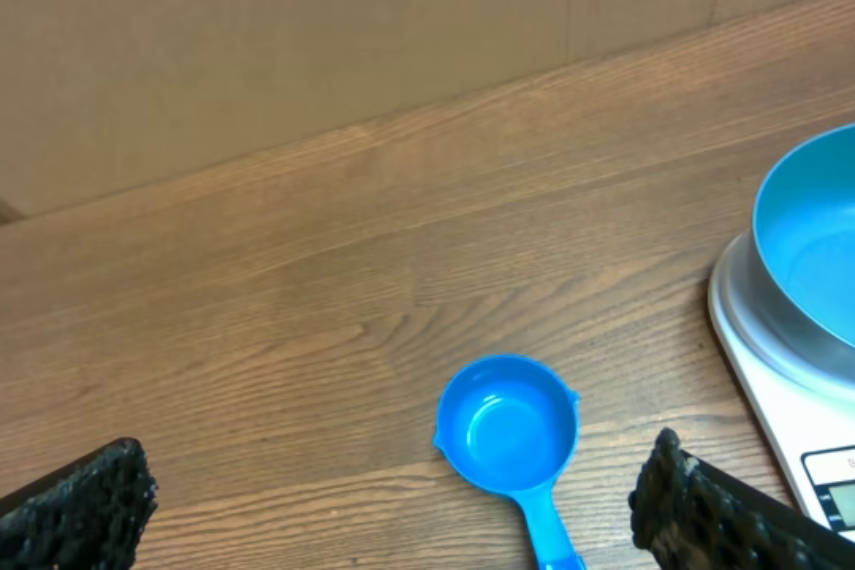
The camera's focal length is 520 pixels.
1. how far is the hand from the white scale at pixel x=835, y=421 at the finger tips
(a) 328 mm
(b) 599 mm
a
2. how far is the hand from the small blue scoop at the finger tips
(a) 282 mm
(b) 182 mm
a
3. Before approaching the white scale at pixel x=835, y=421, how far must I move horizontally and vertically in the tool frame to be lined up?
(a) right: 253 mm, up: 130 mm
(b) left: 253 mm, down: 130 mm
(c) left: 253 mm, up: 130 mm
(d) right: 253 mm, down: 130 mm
d
